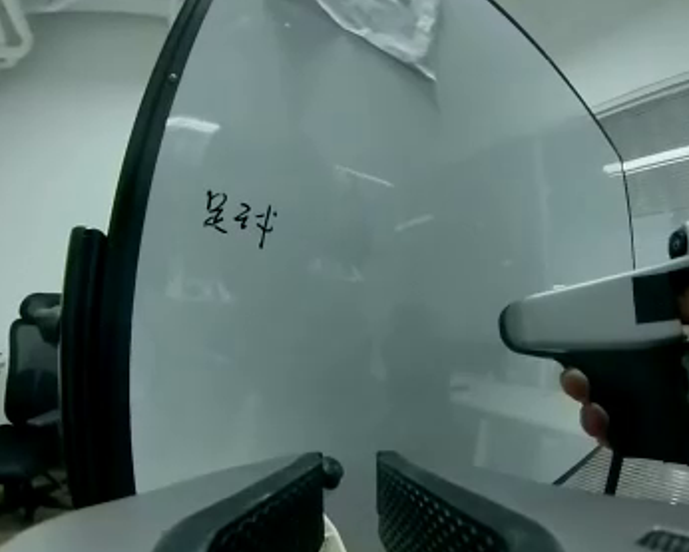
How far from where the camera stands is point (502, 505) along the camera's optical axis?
0.055 meters

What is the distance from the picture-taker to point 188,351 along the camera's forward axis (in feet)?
0.551

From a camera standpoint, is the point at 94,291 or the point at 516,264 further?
the point at 516,264

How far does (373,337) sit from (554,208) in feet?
1.321

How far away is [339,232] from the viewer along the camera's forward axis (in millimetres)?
226

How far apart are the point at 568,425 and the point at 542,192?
0.403 metres

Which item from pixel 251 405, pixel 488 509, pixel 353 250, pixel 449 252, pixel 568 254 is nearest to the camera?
pixel 488 509

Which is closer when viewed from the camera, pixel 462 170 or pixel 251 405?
pixel 251 405

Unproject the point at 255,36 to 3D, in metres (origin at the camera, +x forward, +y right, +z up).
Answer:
(0.207, -0.072, 0.193)

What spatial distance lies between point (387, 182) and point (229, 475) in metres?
0.236

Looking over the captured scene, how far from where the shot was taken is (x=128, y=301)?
0.503 ft

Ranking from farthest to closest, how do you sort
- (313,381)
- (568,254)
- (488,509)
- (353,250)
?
(568,254) > (353,250) > (313,381) > (488,509)

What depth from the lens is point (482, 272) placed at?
30.6cm

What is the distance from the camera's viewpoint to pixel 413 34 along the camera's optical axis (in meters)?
0.292

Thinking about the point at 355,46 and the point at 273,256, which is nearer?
the point at 273,256

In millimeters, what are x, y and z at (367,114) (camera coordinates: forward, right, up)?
(250, 19, 143)

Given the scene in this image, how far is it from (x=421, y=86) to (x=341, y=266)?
0.723 feet

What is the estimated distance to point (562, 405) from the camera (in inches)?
15.60

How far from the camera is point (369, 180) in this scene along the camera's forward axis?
0.244 meters

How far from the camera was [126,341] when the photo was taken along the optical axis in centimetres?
15.0

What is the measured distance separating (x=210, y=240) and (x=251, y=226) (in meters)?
0.029

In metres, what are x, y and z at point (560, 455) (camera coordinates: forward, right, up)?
(0.390, 0.373, -0.304)

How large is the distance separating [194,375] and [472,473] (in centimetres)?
16.1
